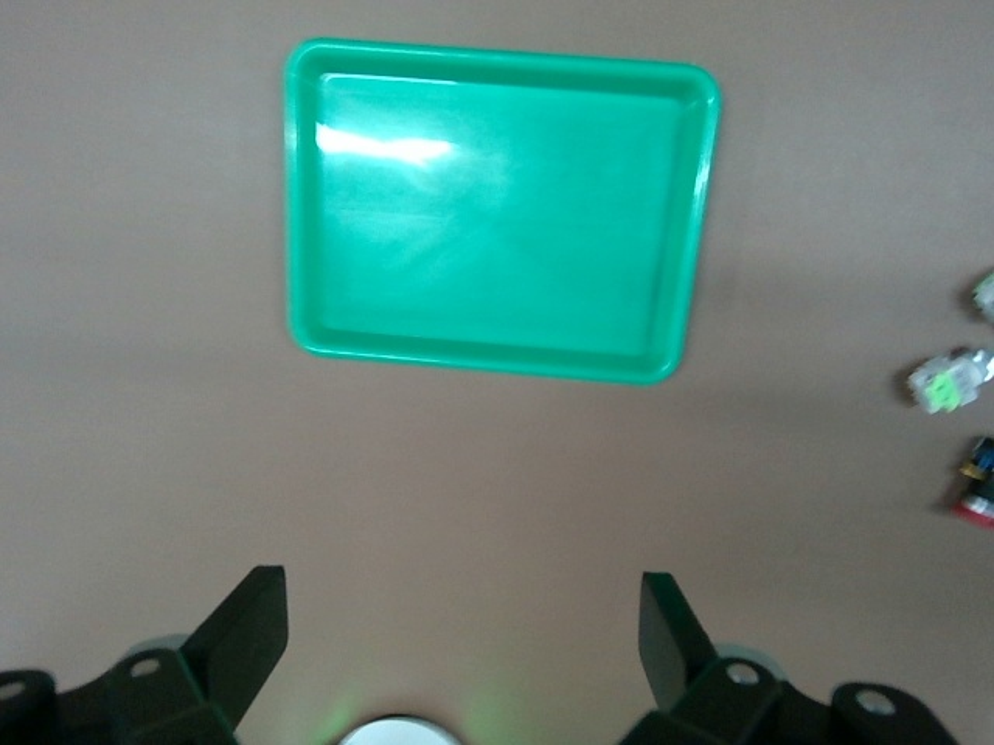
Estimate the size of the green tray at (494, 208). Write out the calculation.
Real span ~ 33.7 cm
Edges: (288, 197), (701, 226)
Span in the image = sqrt((701 - 288)**2 + (226 - 197)**2) = 414 px
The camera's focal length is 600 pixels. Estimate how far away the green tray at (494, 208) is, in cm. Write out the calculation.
Depth = focal length * real span / span in the image = 600 * 33.7 / 414 = 48.8 cm
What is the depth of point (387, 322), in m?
0.539
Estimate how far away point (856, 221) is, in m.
0.497
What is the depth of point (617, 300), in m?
0.523
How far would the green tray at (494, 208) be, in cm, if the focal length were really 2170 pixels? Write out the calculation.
Depth = focal length * real span / span in the image = 2170 * 33.7 / 414 = 176.6 cm
